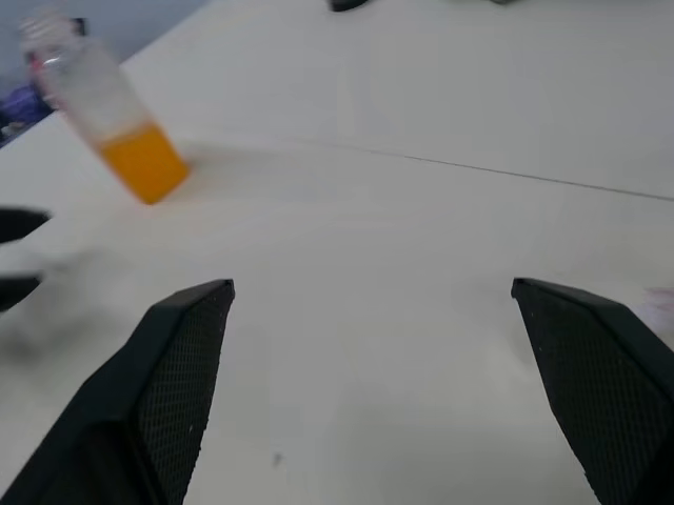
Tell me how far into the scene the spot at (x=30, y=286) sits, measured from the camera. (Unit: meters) 0.307 meters
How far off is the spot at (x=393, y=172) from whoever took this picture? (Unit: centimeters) 32.1 centimeters
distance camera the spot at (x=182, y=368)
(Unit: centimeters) 7.0 centimeters
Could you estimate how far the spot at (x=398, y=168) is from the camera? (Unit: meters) 0.323 meters
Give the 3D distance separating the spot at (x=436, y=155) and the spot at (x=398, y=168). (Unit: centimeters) 3.1 centimeters
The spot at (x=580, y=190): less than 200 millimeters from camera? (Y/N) N
